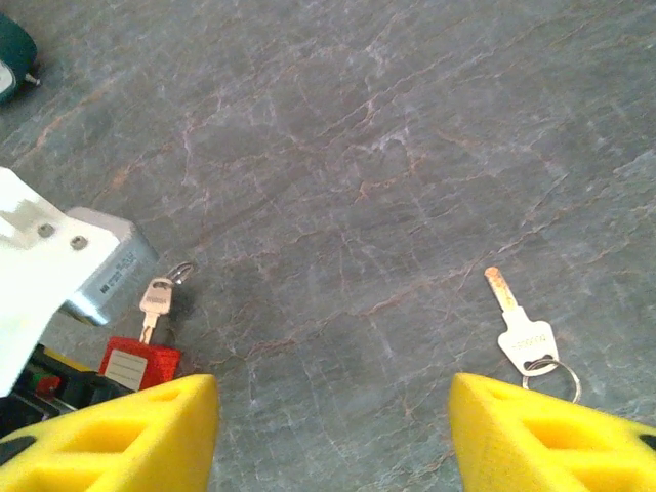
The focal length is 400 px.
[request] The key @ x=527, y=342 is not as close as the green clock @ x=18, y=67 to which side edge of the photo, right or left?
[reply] left
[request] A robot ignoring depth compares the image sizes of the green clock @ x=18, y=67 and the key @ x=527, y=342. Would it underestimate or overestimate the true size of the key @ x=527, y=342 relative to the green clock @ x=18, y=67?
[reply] overestimate
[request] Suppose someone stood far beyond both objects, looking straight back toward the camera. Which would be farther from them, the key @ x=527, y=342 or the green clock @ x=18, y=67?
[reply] the key
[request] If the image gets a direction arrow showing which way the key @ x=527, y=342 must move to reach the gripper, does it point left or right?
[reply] left
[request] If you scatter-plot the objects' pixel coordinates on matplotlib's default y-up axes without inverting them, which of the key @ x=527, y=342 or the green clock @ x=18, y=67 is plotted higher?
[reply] the key
